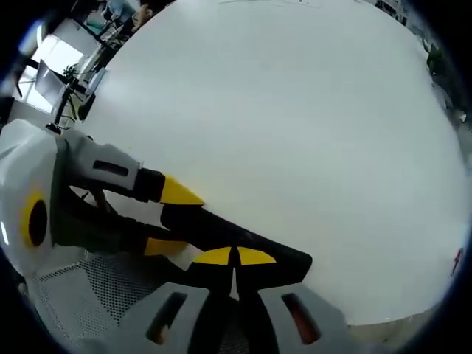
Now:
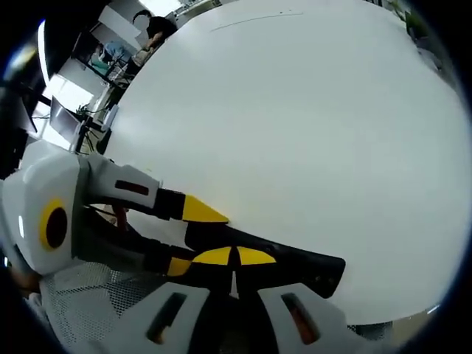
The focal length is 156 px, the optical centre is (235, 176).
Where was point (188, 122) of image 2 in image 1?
[175, 96]
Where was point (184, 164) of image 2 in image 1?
[166, 141]
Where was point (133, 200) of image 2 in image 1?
[111, 182]
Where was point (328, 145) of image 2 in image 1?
[313, 147]
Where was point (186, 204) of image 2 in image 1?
[165, 187]
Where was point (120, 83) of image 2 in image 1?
[112, 43]
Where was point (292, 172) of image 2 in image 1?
[273, 166]
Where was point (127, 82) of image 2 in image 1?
[120, 43]
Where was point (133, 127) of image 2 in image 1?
[118, 94]
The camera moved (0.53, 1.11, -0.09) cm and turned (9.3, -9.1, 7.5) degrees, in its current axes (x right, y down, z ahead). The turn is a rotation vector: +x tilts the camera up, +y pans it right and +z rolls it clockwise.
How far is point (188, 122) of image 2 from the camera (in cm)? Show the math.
In image 1: (175, 96)
Lens distortion: too large to triangulate
Depth ≈ 21.4 cm
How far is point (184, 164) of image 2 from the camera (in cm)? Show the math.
In image 1: (166, 141)
Lens distortion: too large to triangulate
Depth ≈ 19.2 cm
